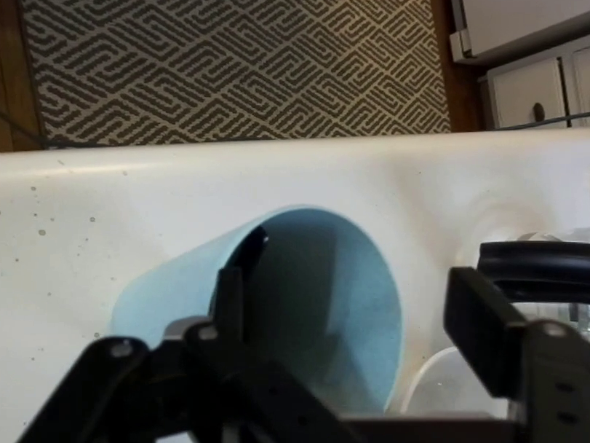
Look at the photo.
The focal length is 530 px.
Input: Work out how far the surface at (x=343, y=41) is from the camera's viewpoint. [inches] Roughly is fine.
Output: ~69 inches
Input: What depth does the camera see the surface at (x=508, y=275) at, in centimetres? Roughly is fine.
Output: ~41 centimetres
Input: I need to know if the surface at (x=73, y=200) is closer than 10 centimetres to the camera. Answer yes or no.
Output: no
